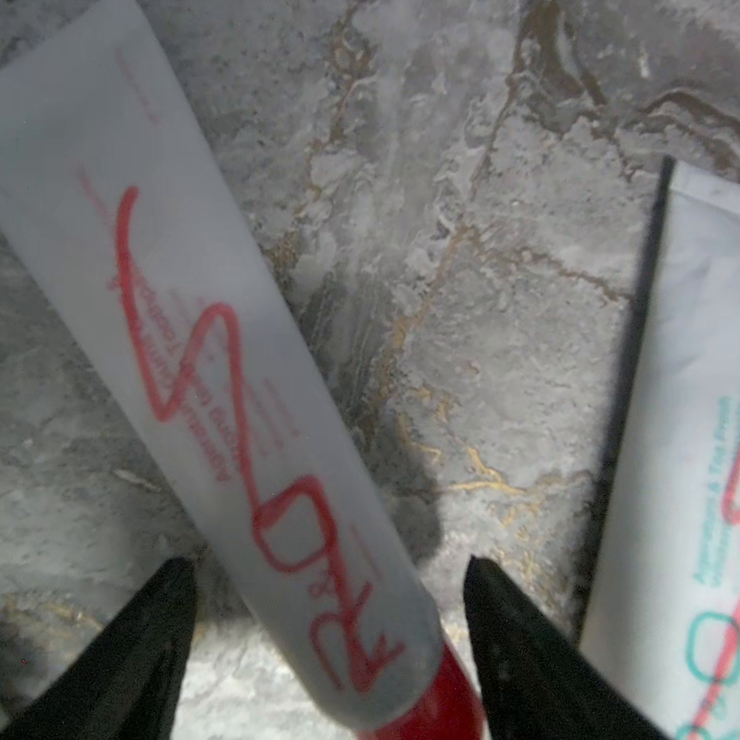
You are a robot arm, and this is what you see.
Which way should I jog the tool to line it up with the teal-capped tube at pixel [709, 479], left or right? right
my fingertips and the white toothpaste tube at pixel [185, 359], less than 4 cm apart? nope
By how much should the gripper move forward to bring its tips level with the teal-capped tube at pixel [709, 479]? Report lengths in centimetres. 1.1
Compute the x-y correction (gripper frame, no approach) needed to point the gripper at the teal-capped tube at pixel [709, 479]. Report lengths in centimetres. right 8.6, up 2.1
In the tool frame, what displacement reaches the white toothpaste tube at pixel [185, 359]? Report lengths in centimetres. left 2.9, up 5.2, forward 0.9
